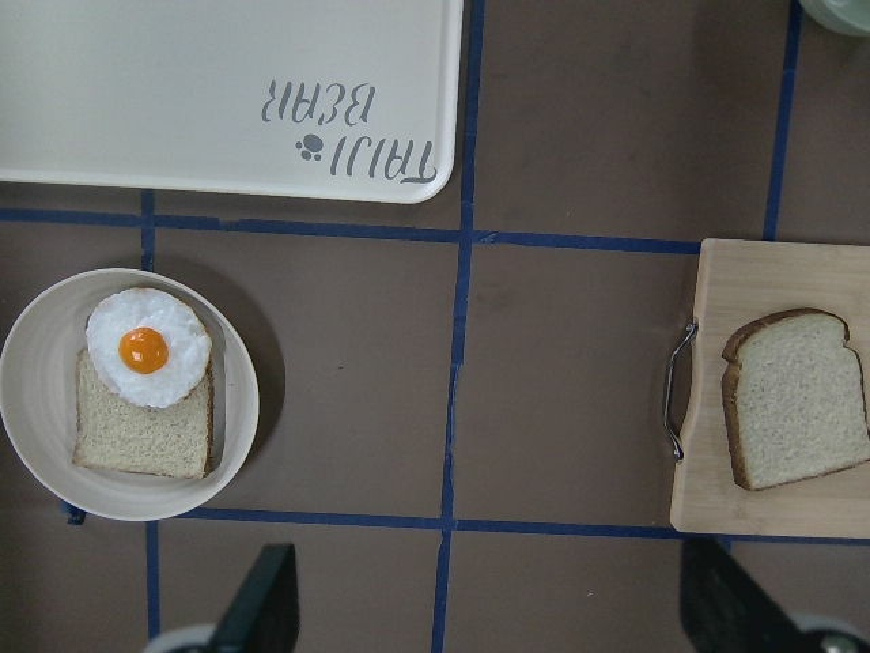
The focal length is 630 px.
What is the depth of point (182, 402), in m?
0.490
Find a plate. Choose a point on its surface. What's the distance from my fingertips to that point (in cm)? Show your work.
Where the fingertips would meet: pixel (485, 558), depth ≈ 16.0 cm
Plate: pixel (44, 346), depth ≈ 49.2 cm
Ahead = object depth - fingertip depth = 49.2 - 16.0 = 33.2 cm
Right of the fingertips ≈ -32.4 cm
Down from the fingertips ≈ -4.1 cm
Straight-line distance = sqrt(ahead^2 + right^2 + down^2) = sqrt(33.2^2 + (-32.4)^2 + (-4.1)^2) = 46.6 cm
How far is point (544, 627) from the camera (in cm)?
54.4
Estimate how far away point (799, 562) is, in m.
0.538
